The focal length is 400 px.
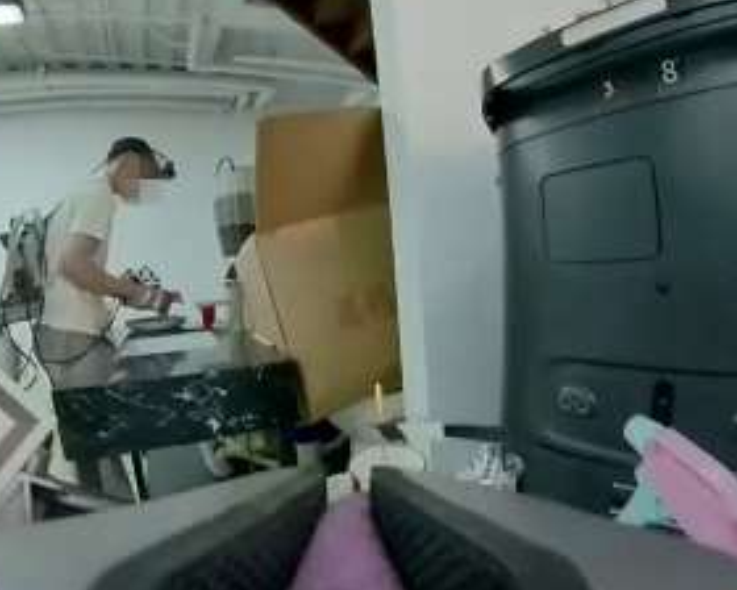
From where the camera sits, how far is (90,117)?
2.606 meters

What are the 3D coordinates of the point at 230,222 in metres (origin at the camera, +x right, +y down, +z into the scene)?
(-0.676, -0.351, 1.848)

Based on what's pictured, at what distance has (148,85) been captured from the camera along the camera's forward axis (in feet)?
8.449

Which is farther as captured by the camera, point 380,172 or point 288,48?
point 288,48

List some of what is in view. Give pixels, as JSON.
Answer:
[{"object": "pink spray bottle", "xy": [709, 493]}]

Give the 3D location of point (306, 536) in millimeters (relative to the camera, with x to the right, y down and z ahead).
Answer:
(-17, 67, 101)

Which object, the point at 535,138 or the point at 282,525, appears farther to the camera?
the point at 535,138

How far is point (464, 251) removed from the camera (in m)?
0.813

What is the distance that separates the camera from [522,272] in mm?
576

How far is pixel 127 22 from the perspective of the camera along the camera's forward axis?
2.167 metres

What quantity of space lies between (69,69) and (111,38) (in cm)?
49.1

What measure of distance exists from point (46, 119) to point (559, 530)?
3781 millimetres

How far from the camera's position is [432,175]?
0.774 m

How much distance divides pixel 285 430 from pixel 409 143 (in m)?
0.679

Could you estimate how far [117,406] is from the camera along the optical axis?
2.262 feet

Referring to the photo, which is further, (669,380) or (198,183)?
(198,183)

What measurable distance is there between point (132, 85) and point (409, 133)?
114.24 inches

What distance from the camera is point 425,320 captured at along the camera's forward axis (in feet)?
2.539
